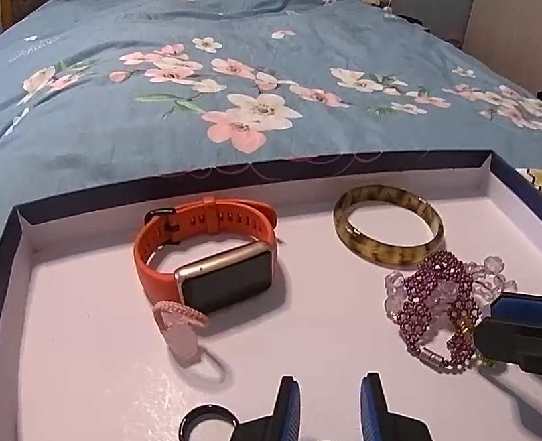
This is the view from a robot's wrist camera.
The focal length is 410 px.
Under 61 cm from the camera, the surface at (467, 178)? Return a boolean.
True
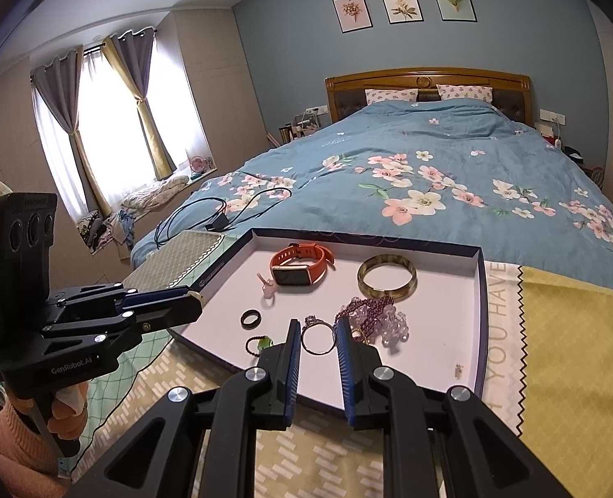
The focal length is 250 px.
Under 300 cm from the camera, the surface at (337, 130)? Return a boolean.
True
